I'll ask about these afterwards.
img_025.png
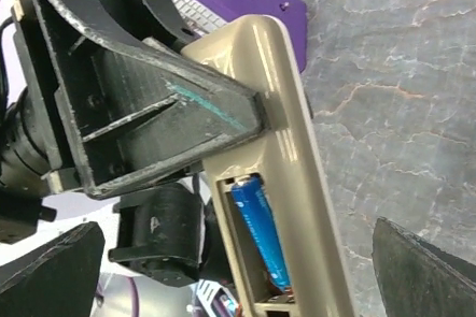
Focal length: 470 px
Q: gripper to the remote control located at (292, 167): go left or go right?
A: right
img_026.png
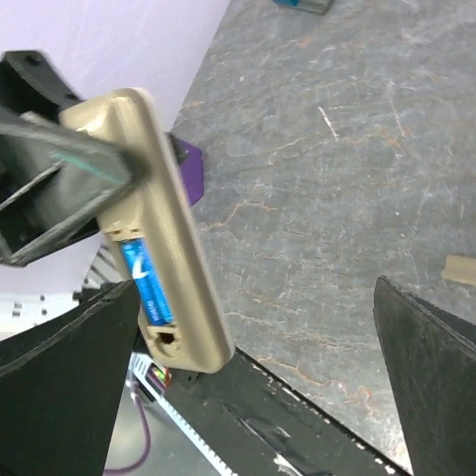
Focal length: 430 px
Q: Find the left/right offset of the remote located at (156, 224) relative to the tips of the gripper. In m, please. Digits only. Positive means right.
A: -0.040
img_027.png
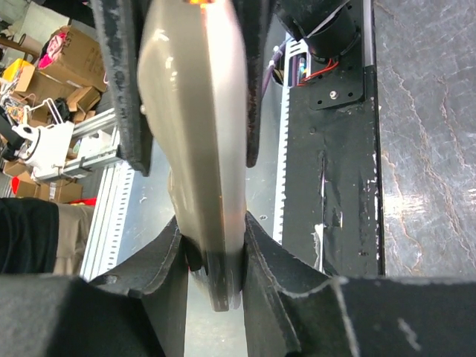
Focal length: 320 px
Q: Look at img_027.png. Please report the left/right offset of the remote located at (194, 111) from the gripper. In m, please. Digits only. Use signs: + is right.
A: -0.003
